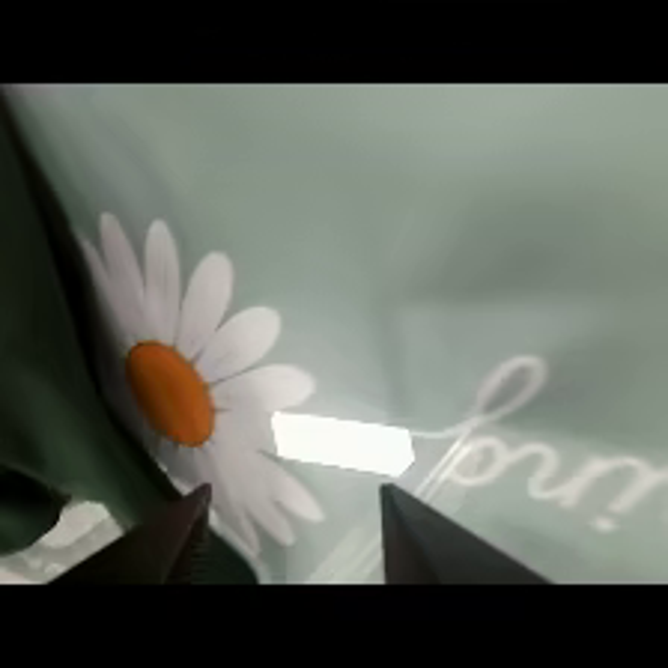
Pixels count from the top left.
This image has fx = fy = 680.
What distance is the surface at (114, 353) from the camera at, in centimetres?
Roughly 25.5 centimetres.
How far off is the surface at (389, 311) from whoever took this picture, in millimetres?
It's about 177 millimetres away.
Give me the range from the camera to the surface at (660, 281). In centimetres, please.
Estimated at 13.7 centimetres.
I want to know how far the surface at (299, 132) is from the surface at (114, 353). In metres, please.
Around 0.120 metres, point to point.
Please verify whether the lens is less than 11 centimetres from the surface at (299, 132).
no
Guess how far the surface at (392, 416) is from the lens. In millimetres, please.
It's roughly 191 millimetres from the lens.
